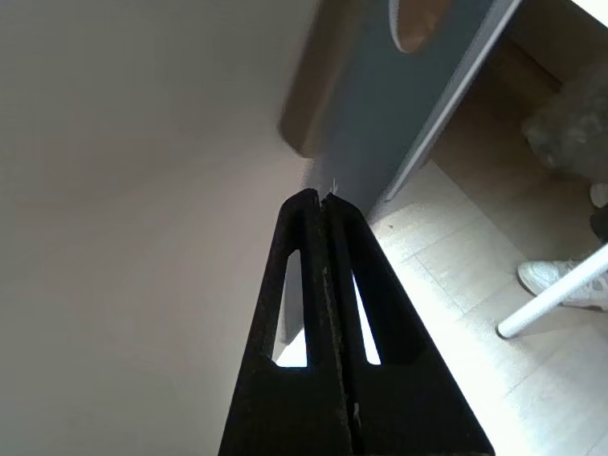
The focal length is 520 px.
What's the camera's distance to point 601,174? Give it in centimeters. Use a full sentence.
The estimated depth of point 601,174 from the camera is 177.5 centimeters.
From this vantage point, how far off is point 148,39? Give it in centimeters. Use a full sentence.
Point 148,39 lies at roughly 19.5 centimeters from the camera.
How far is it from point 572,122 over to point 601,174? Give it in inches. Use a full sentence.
In the real scene, point 572,122 and point 601,174 are separated by 8.4 inches, point to point.
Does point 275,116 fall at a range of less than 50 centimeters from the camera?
yes
